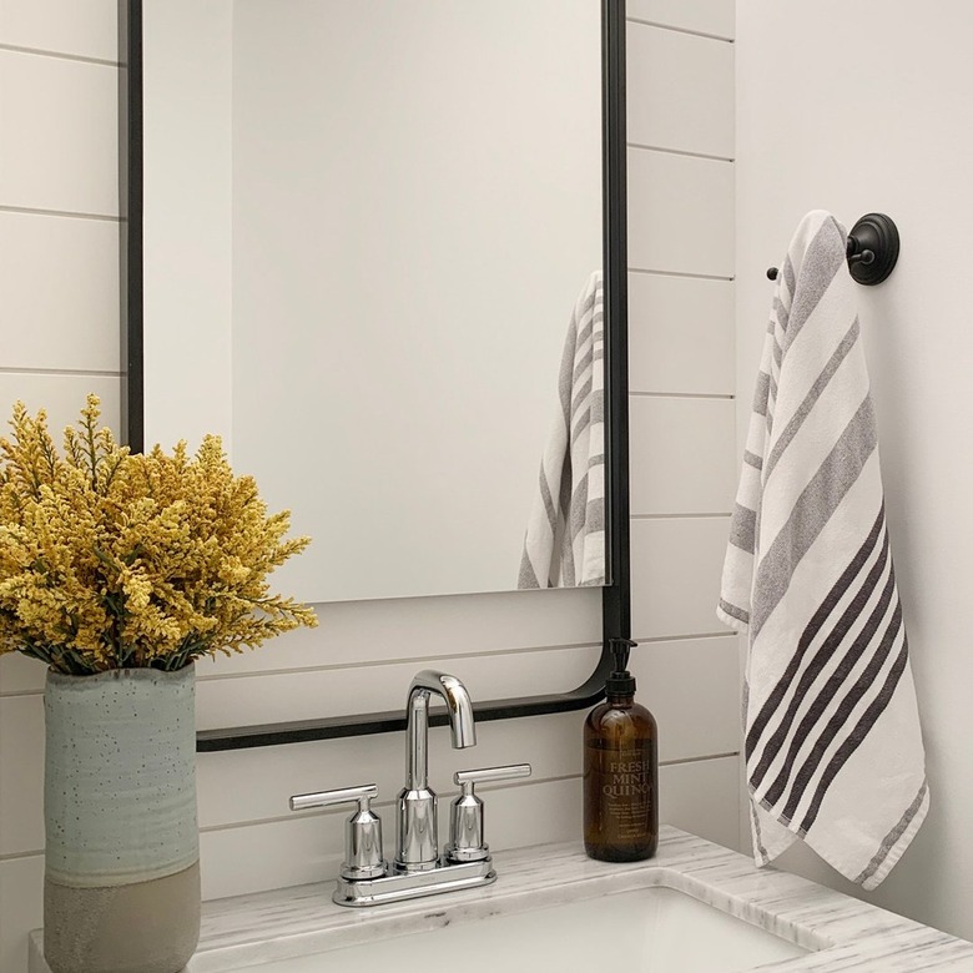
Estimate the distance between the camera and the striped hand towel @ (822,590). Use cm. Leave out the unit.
153
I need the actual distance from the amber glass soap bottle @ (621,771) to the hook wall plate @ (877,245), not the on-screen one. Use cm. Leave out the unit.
54
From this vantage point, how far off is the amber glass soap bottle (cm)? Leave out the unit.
158
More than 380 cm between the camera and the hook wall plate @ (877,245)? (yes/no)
No
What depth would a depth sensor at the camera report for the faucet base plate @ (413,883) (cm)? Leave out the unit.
152
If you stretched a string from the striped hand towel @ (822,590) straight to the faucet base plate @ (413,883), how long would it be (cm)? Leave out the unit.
45
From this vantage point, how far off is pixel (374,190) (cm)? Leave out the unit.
158
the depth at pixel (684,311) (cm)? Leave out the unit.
175
